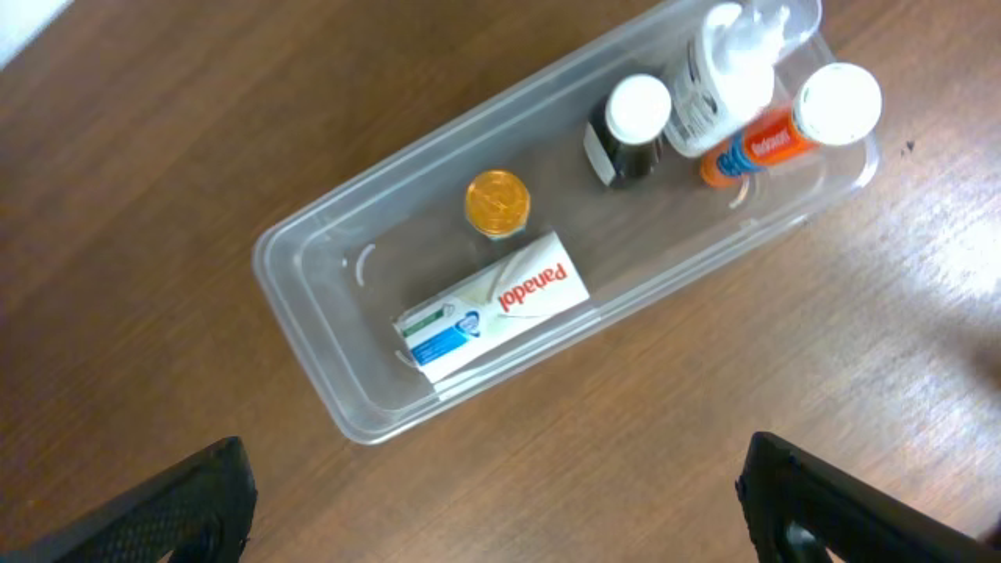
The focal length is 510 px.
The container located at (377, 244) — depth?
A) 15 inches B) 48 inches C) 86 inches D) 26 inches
A
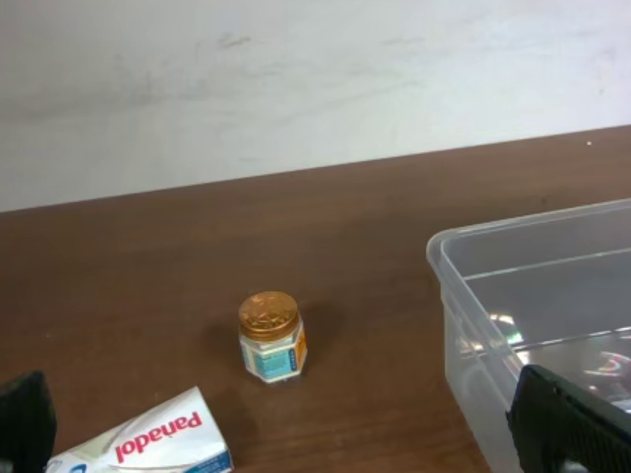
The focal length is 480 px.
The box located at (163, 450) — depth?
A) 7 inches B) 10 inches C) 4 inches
B
